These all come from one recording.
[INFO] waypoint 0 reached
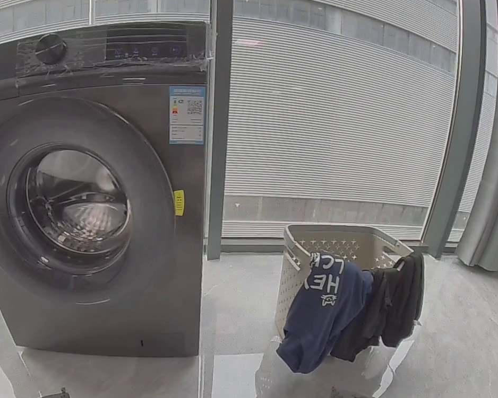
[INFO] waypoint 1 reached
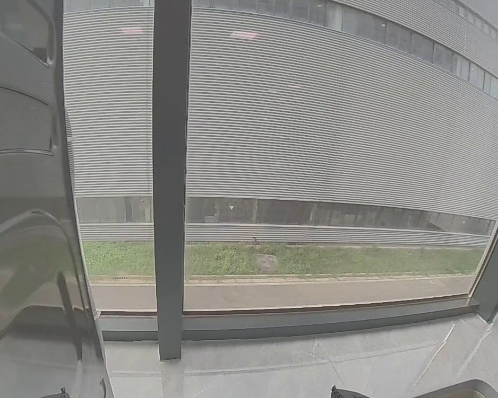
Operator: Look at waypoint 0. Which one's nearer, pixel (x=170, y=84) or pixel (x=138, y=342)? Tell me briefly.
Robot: pixel (x=170, y=84)
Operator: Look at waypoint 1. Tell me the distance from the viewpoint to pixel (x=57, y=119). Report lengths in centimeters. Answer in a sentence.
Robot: The camera is 23.4 cm from pixel (x=57, y=119).
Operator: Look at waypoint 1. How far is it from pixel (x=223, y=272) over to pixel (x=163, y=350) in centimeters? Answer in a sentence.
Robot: It's about 30.2 cm.
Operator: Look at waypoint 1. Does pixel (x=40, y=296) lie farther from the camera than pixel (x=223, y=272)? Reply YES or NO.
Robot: NO
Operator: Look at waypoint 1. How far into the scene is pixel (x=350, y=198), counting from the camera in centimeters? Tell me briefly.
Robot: Depth: 87.2 cm.
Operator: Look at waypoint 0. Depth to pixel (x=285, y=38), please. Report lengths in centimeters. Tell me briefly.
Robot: 128.2 cm, roughly.
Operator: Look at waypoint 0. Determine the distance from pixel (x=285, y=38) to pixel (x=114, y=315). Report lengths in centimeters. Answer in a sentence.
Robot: It's about 136.8 cm.
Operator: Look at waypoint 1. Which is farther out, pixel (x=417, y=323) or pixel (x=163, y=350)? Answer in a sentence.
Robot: Pixel (x=417, y=323) is further.
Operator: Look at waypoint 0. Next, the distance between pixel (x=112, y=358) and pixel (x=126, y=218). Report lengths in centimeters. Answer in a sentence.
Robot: They're about 44.8 cm apart.
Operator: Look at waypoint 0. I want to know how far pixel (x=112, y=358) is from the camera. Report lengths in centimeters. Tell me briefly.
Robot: 64.7 cm or so.
